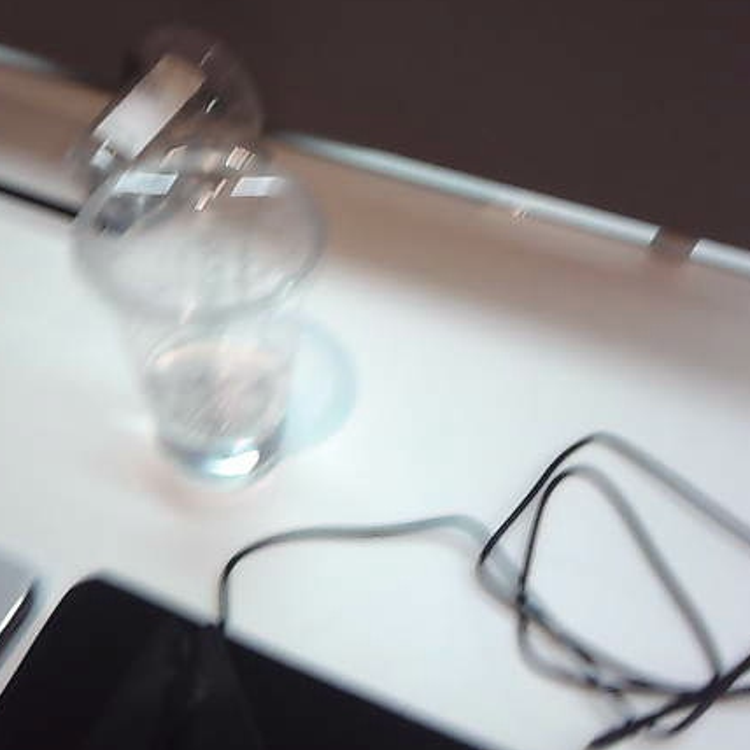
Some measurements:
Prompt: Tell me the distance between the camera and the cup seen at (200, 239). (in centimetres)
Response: 29.7 centimeters

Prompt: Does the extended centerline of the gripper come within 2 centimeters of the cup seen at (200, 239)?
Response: no

